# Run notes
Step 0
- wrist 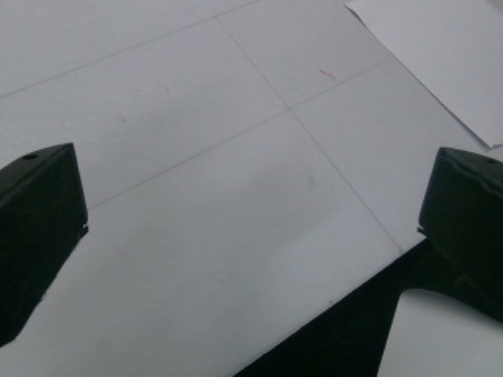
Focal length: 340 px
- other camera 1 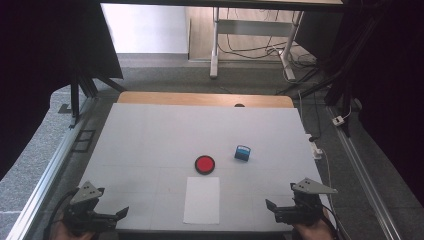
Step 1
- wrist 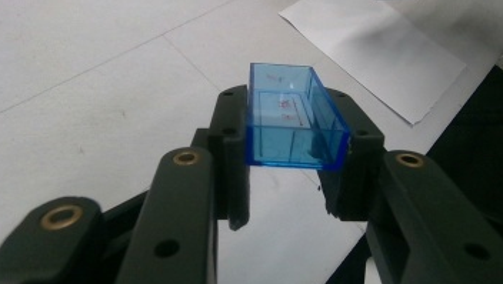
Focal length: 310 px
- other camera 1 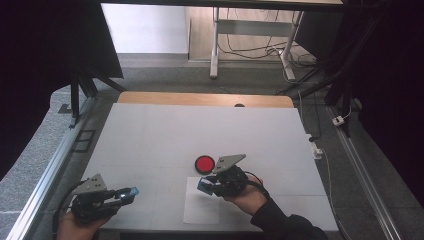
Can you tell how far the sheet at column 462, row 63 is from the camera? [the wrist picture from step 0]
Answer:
10.0 inches
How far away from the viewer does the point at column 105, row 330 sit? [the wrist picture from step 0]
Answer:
6.0 inches
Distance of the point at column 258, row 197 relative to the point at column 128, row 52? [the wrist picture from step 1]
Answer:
5.4 inches
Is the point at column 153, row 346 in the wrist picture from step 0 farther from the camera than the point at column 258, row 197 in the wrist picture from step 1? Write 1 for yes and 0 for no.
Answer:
0
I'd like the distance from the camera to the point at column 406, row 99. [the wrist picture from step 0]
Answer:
9.2 inches
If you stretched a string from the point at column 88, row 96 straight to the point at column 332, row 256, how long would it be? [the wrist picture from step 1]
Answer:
7.1 inches
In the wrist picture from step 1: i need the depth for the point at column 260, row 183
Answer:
7.6 inches
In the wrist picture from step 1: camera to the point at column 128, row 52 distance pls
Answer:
8.8 inches
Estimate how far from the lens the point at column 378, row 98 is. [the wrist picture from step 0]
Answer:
9.1 inches
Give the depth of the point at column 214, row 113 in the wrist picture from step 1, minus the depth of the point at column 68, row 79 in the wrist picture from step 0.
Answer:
-4.0 inches
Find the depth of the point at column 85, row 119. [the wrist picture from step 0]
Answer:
7.6 inches
